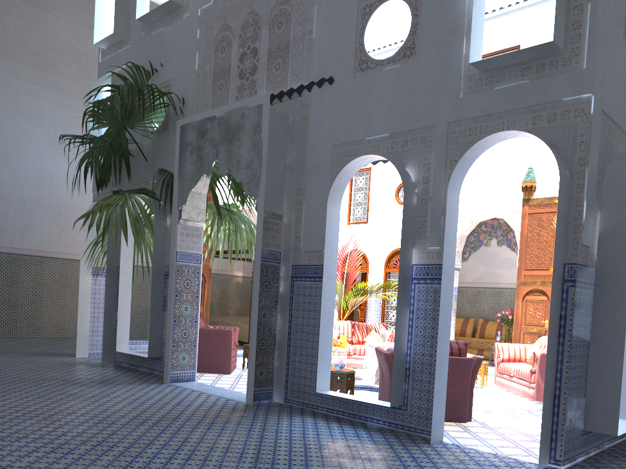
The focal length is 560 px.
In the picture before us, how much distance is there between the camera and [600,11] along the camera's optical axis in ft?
10.4

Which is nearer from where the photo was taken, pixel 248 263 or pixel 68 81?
pixel 68 81

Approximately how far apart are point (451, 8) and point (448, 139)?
32.3 inches

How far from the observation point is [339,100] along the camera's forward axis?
14.2 feet

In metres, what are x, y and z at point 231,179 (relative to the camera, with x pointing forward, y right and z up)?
(5.80, -0.82, 0.55)

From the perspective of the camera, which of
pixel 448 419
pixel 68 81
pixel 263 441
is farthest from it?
pixel 68 81

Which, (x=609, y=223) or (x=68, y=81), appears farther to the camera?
(x=68, y=81)

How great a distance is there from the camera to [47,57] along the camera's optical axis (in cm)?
949

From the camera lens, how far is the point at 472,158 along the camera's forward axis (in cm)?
347

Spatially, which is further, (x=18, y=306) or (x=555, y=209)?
(x=18, y=306)

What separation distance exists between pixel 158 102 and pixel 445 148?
12.7 feet

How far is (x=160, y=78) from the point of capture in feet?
20.1

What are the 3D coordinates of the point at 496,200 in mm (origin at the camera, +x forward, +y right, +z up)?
(8347, 2658, 483)

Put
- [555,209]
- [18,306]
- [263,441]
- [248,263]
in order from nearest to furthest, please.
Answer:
[263,441] → [555,209] → [18,306] → [248,263]

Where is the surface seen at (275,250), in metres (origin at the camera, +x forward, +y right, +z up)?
(4.53, -0.30, -0.13)

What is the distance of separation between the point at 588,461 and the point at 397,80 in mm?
2686

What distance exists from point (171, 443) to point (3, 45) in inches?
324

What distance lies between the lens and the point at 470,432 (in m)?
4.10

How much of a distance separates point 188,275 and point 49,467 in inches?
113

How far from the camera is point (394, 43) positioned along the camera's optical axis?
9.83 m

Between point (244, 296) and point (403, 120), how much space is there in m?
8.78

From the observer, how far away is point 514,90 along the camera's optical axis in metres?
3.40

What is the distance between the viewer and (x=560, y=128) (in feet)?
10.5
